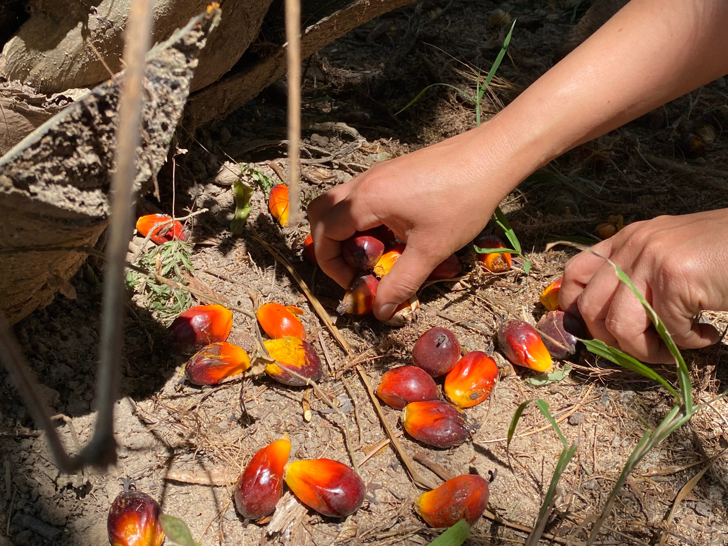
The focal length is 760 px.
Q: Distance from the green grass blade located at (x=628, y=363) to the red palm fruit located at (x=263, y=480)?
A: I'd say 17.6 centimetres.
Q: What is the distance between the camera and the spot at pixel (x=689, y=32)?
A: 39.5 centimetres or so.
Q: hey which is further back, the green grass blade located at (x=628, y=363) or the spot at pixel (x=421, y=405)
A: Probably the spot at pixel (x=421, y=405).
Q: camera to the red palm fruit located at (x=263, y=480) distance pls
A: 35.9 centimetres.
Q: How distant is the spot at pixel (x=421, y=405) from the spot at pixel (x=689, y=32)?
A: Just about 23.9 centimetres.
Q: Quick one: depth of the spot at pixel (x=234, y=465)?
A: Around 37.8 centimetres.
